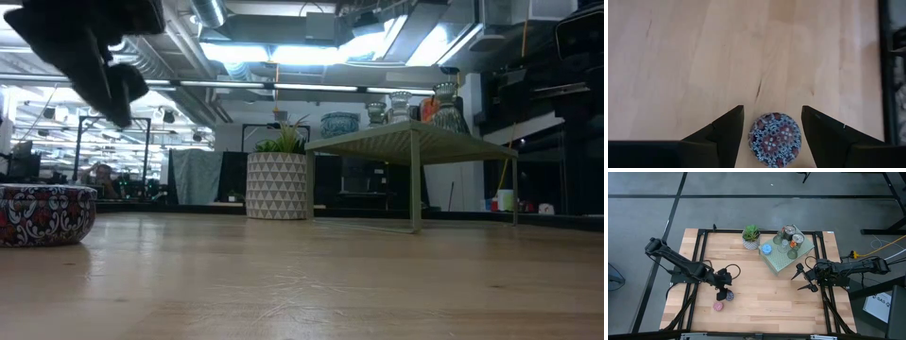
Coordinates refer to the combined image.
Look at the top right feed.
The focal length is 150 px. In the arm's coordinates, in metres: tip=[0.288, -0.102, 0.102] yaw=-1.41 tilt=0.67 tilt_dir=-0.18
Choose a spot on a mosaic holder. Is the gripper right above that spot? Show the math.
Mosaic holder: at (775, 139)
Spot straight below the gripper: (745, 120)
Offset right in the image ~ 0.029 m
Offset up in the image ~ -0.024 m
Image right, in the arm's axes = (cos(yaw), sin(yaw)) = (cos(-1.41), sin(-1.41)) = (0.160, -0.987)
Image up, in the arm's axes = (-sin(yaw), cos(yaw)) = (0.987, 0.160)
Move = offset right * image right + offset up * image up = 0.029 * (0.160, -0.987) + (-0.024) * (0.987, 0.160) = (-0.019, -0.032) m
Goal = tip + move = (0.288, -0.102) + (-0.019, -0.032) = (0.269, -0.134) m
Length of the move = sqrt((-0.019)**2 + (-0.032)**2) = 0.037 m
Lined up (within 0.02 m)? 0.037 >= 0.02, so no
